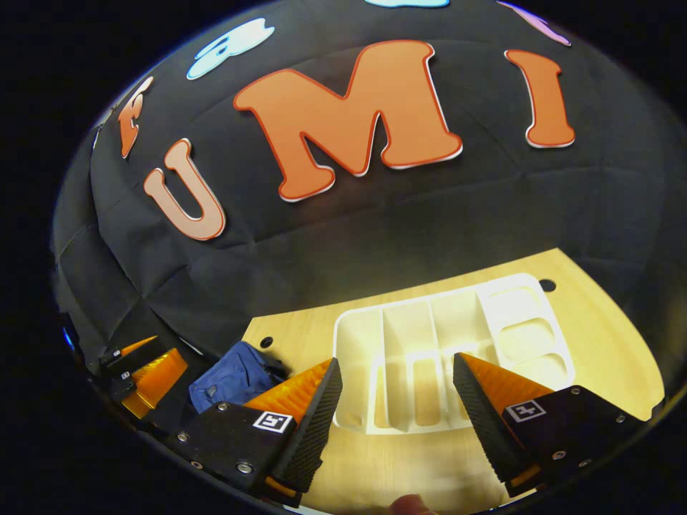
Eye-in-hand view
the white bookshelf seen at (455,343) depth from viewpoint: 376 mm
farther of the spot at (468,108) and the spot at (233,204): the spot at (233,204)
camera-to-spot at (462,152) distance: 322 mm
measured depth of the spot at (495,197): 371 mm
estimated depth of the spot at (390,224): 469 mm
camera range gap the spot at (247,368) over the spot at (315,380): 349 mm
